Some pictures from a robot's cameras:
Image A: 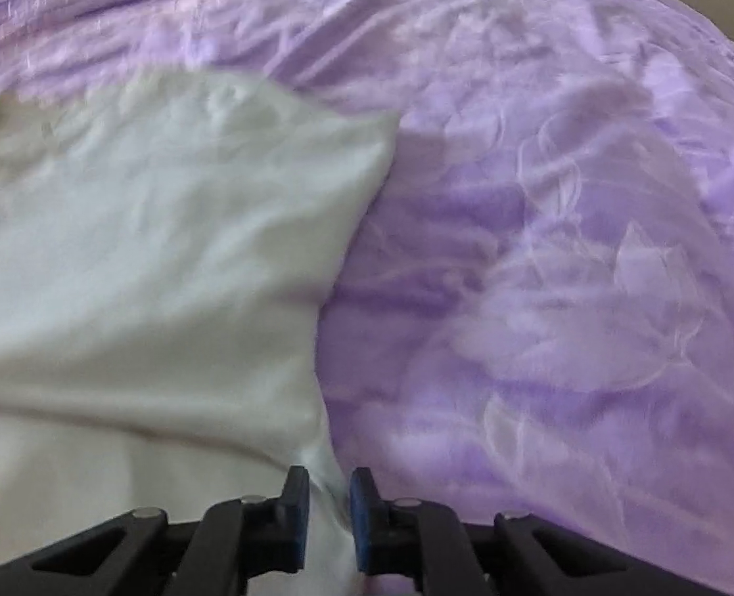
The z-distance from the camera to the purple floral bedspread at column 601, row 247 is 23 cm.
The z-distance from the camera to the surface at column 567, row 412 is 17 cm.
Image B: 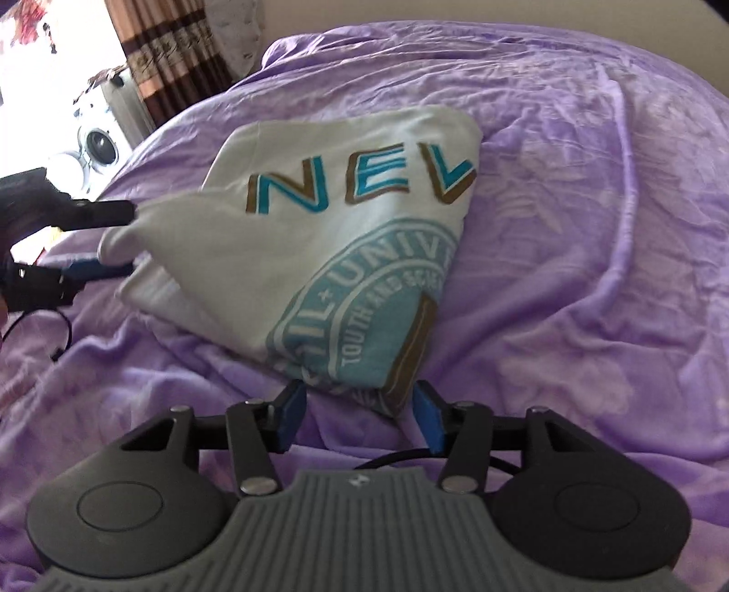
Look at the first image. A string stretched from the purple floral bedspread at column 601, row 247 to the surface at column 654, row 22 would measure 46 cm.
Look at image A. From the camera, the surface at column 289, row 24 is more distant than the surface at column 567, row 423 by 22 cm.
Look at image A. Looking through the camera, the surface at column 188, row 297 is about 22 cm away.
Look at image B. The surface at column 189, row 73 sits 128 cm from the camera.
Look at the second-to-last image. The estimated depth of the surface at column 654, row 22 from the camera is 46 cm.
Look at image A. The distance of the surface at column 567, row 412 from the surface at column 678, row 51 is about 46 cm.
